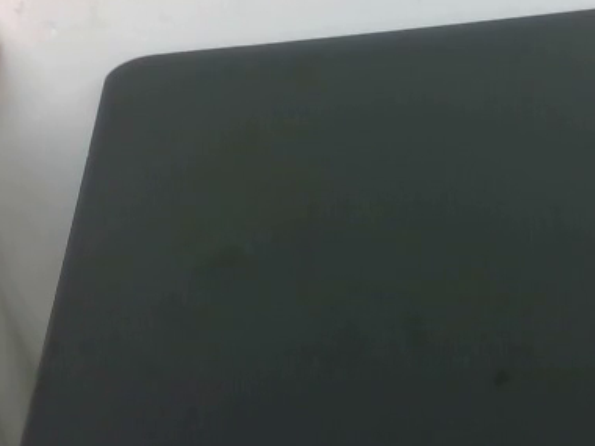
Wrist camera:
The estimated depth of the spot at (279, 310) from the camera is 47.3 cm.
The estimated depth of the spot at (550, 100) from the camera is 60.8 cm.
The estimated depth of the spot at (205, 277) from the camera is 50.2 cm.
